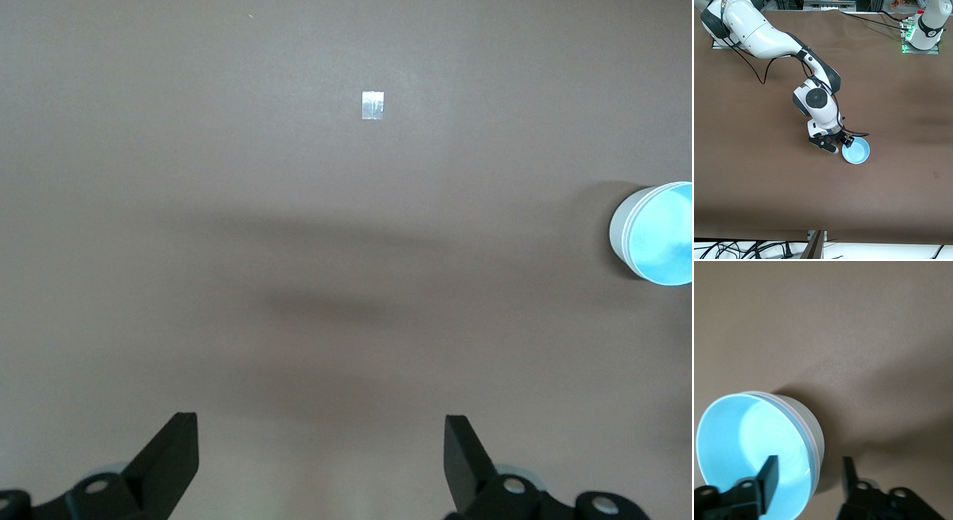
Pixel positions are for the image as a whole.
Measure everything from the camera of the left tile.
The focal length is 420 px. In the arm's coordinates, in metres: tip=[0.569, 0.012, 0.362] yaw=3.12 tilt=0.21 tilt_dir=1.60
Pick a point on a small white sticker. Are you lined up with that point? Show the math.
Small white sticker: pixel (373, 105)
Spot straight below the gripper: (336, 226)
Error right in the picture ≈ 0.045 m
Error up in the picture ≈ 0.139 m
Picture right, in the arm's axes = (cos(yaw), sin(yaw)) = (cos(3.12), sin(3.12)) = (-1.000, 0.022)
Picture up, in the arm's axes = (-sin(yaw), cos(yaw)) = (-0.022, -1.000)
Move = error right × picture right + error up × picture up = 0.045 × (-1.000, 0.022) + 0.139 × (-0.022, -1.000) = (-0.048, -0.138) m
New position = tip + move = (0.569, 0.012) + (-0.048, -0.138) = (0.521, -0.126) m
Distance to move = √((-0.048)² + (-0.138)²) = 0.146 m
Lined up (within 0.02 m)? 0.146 ≥ 0.02, so no
